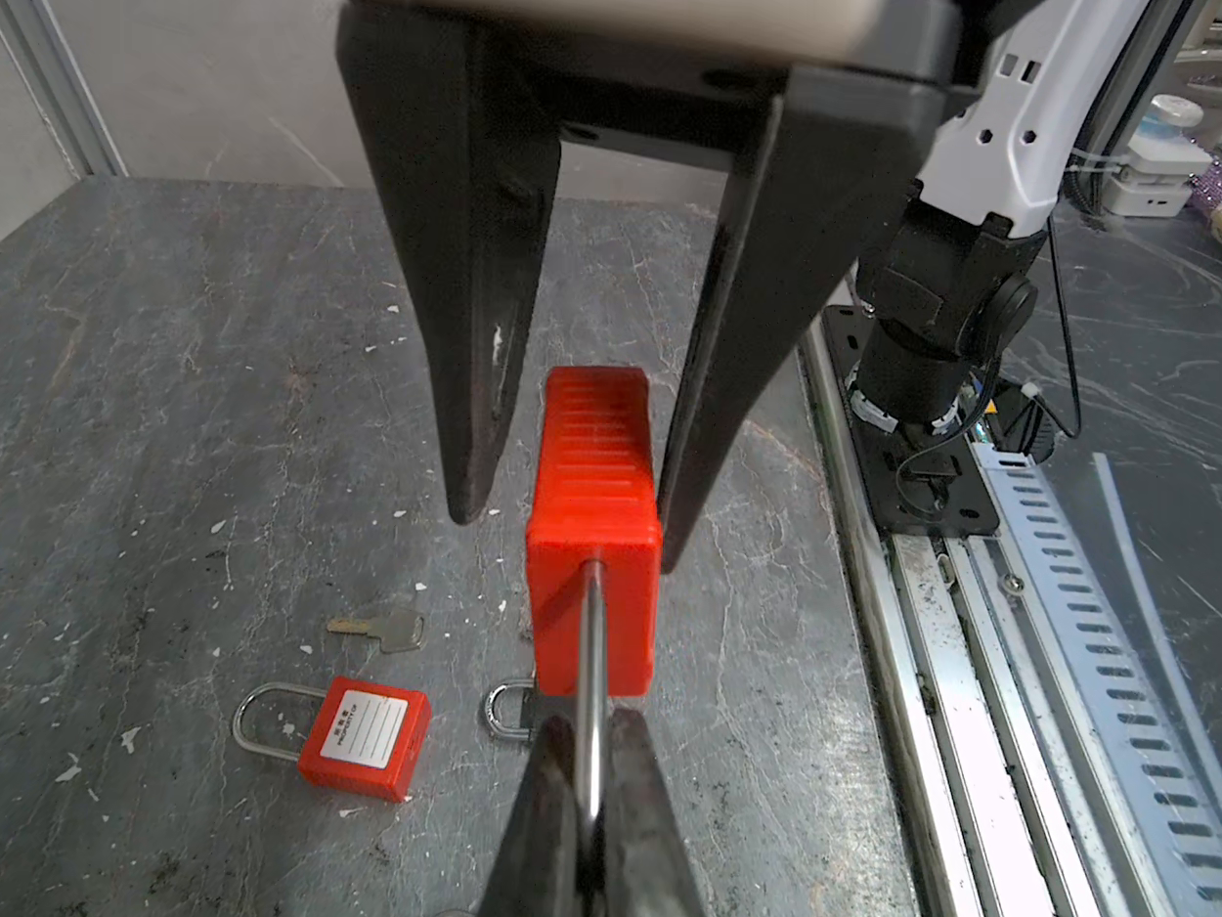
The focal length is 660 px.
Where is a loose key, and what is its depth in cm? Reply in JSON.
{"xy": [381, 633], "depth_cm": 34.2}
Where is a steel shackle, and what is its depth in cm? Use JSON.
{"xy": [591, 647], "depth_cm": 9.1}
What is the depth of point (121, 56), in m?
0.664
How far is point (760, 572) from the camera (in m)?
0.372
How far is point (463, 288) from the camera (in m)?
0.102
